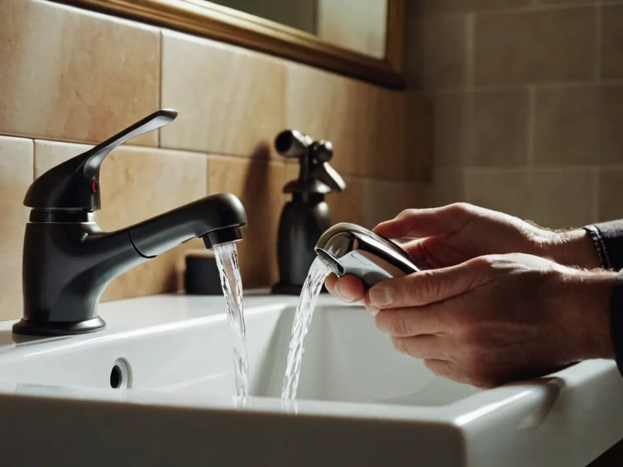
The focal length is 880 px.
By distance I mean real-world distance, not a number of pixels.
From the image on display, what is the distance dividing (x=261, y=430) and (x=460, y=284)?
248 millimetres

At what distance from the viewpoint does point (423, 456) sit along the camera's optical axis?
0.45m

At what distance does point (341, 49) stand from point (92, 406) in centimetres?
108

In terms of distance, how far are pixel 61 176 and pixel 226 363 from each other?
0.88 ft

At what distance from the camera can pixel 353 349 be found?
1.05 metres

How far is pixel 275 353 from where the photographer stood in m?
1.01

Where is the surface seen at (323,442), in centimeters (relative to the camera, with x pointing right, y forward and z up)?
(1, 47, -11)

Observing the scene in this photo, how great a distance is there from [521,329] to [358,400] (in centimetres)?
40

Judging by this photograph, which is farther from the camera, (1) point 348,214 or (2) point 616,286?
(1) point 348,214

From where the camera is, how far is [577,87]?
64.1 inches

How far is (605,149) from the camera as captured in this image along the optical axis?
1.61m

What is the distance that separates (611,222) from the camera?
0.95 metres

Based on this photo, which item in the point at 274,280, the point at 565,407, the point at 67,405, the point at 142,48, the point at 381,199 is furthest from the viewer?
the point at 381,199

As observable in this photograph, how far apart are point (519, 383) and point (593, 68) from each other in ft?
3.79

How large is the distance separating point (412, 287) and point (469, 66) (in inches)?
43.8

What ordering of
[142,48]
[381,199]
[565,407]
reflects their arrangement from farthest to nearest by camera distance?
[381,199], [142,48], [565,407]

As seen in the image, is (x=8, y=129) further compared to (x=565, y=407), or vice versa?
(x=8, y=129)

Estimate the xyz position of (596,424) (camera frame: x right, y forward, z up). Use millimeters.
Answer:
(226, 702, -152)

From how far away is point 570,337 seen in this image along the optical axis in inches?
25.5

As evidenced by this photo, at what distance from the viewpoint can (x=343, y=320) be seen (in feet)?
3.49

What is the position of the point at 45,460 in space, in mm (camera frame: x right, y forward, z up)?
(-156, 512, -133)

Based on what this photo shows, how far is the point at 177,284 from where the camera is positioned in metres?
1.12

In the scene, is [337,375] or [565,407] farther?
[337,375]
